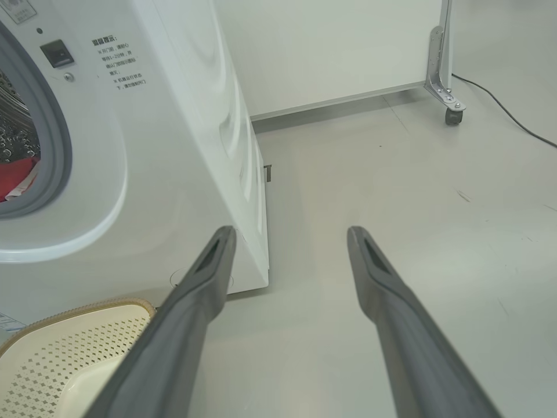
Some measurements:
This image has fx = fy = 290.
Prompt: What's the depth of the floor at (430, 233) in this frame, in millimeters?
Response: 564 mm

Prompt: Find which of the grey rubber seal at (56, 134) and the spot at (423, 285) lies farther from the camera.
Response: The spot at (423, 285)

Prompt: What's the distance from my viewpoint to the washing machine at (169, 144), in millimeters?
Response: 298 mm

Prompt: Measured from the camera, is the spot at (22, 229) farther than the spot at (373, 65)?
Response: No

